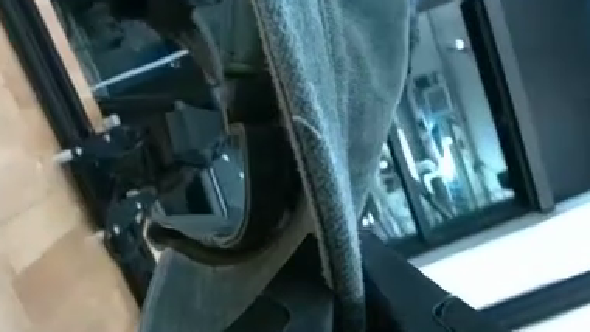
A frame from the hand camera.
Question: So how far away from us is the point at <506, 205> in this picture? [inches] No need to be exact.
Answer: The point at <506, 205> sits about 149 inches away.

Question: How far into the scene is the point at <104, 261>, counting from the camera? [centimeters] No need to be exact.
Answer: The camera is 63 centimeters from the point at <104, 261>.

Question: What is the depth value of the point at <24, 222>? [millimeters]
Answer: 493 millimeters or so.

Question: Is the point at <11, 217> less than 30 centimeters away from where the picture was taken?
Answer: No

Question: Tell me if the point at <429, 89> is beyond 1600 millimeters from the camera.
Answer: Yes

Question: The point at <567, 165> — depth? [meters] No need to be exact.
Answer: I'd estimate 3.69 meters.

